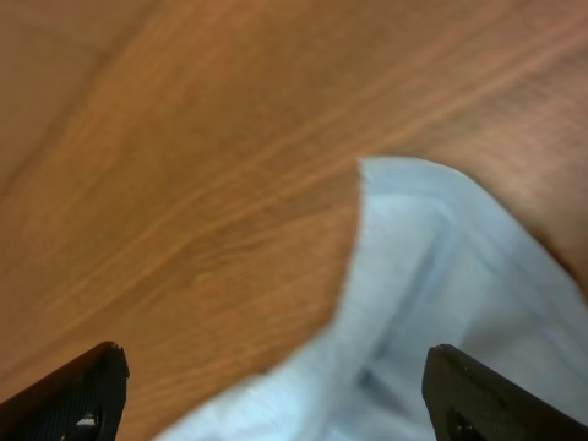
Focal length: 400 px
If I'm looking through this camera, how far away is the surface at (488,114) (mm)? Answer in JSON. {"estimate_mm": 142}
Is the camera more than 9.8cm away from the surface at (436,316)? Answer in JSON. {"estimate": true}
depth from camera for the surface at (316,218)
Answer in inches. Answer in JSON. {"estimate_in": 7.0}
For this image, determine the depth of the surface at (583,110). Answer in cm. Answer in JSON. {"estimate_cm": 12.8}
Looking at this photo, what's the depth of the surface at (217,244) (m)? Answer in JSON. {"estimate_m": 0.212}
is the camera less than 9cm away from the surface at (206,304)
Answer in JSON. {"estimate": false}
